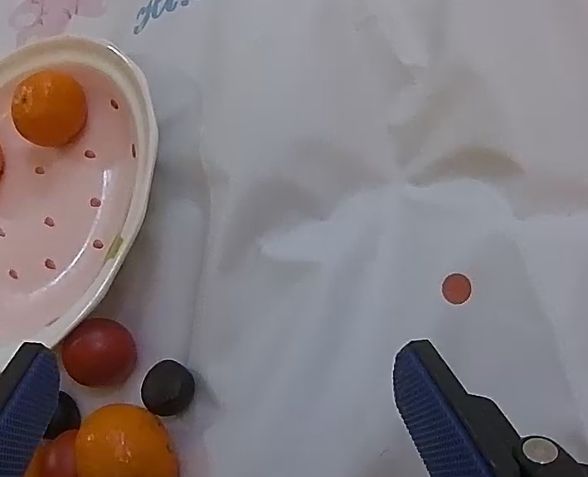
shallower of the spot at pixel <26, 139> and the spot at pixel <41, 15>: The spot at pixel <26, 139>.
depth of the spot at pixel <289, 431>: 170 mm.
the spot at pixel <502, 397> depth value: 151 mm.
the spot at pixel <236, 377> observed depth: 191 mm.
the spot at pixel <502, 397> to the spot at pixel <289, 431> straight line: 73 mm.
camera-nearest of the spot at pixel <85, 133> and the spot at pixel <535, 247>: The spot at pixel <535, 247>.
